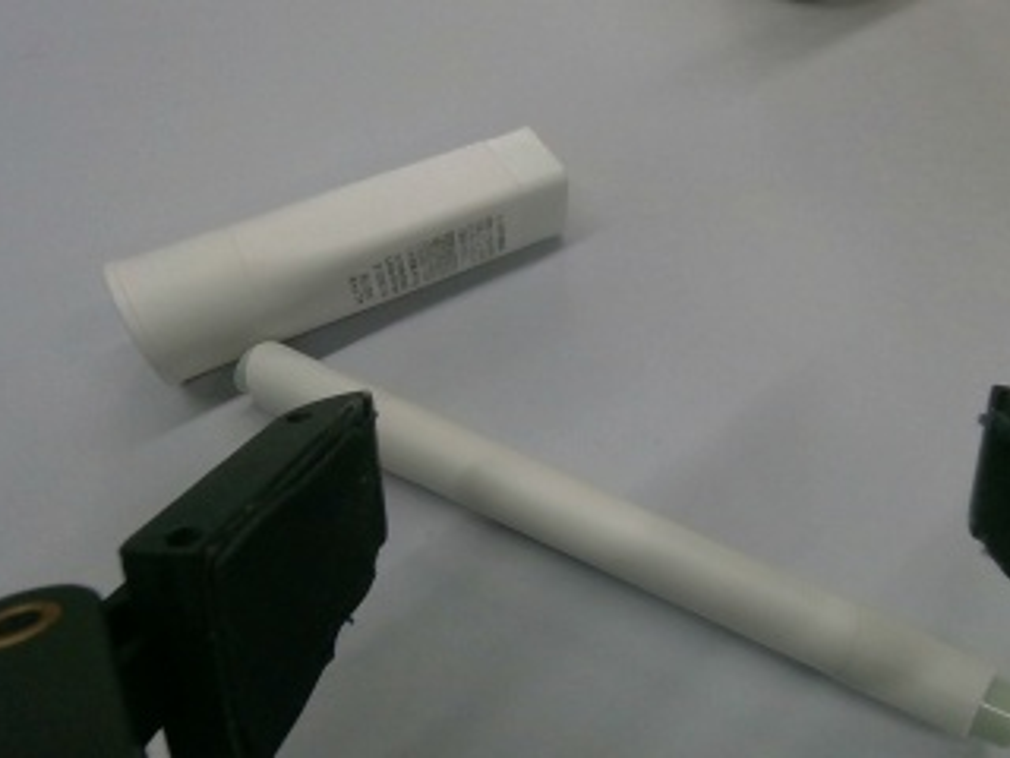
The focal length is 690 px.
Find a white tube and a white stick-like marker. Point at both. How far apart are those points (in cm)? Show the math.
White tube: at (282, 273), depth ≈ 12.8 cm
White stick-like marker: at (822, 630), depth ≈ 11.0 cm
Difference across the image ≈ 11.3 cm
Depth difference = 12.8 − 11.0 = 1.8 cm
Total distance = √(difference across the image² + depth difference²) = √(11.3² + 1.8²) = 11.4 cm
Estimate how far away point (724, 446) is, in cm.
13.9
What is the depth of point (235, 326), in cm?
12.7
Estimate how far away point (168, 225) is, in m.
0.158
